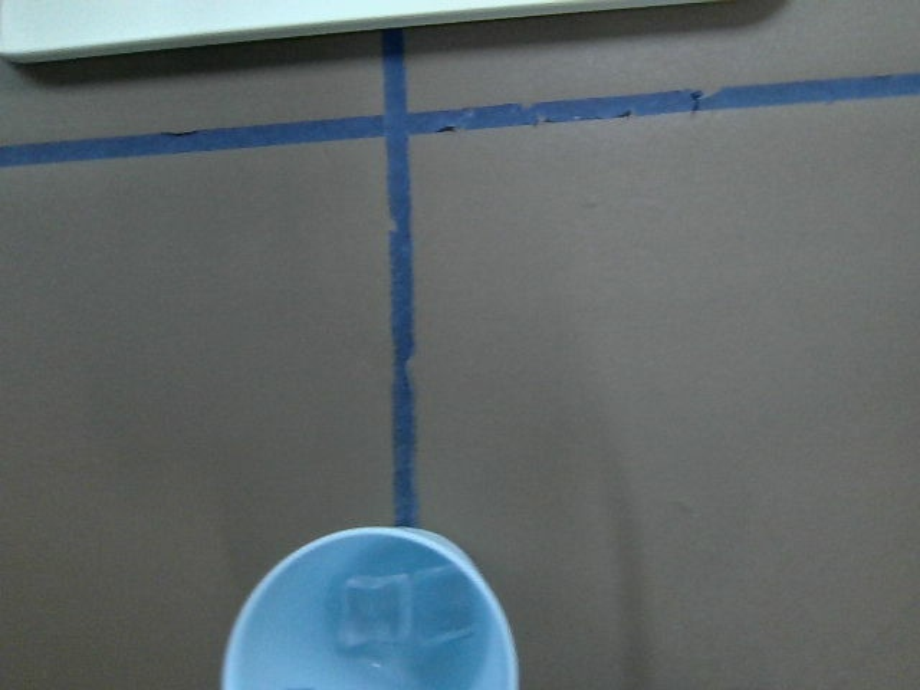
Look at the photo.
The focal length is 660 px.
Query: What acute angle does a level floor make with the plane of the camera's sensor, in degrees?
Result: 8
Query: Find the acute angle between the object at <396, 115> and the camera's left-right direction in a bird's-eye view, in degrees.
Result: 88
